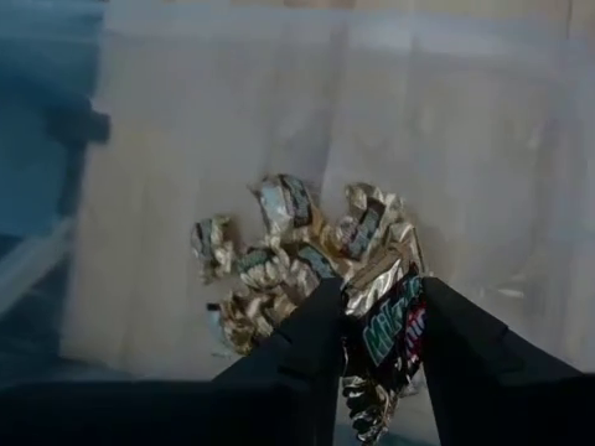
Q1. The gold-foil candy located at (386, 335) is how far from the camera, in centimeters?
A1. 9.1

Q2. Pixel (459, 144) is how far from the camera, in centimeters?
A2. 24.0

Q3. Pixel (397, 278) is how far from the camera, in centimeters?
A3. 9.6

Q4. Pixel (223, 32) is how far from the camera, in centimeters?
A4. 29.8

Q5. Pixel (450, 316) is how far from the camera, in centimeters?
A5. 7.8

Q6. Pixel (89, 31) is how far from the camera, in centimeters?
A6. 33.7

